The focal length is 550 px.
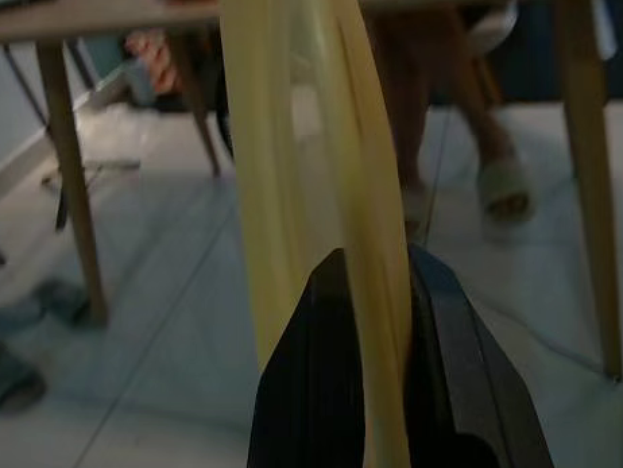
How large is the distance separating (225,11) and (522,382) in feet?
0.48

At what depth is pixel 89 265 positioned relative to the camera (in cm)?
120.8

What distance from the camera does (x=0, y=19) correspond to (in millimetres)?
911

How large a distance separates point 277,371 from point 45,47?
1.06 meters

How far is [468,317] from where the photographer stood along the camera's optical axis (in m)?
0.08

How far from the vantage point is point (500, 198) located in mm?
1090

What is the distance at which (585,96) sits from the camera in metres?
0.73

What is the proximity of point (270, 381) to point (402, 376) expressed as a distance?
0.02 metres

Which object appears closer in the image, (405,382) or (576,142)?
(405,382)

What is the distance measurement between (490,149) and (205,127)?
837 mm

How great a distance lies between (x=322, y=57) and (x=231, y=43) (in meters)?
0.12

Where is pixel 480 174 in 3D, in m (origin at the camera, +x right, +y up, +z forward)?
(0.355, 0.125, 1.142)

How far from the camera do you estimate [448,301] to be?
0.08 metres

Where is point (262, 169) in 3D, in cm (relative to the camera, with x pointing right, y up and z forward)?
(-1.8, 2.3, 19.2)

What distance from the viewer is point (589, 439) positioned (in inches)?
35.77

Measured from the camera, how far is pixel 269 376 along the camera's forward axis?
0.248 ft

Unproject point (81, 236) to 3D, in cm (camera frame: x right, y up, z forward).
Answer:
(-49.1, -0.5, 116.7)

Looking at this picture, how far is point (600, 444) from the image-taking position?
0.90 m
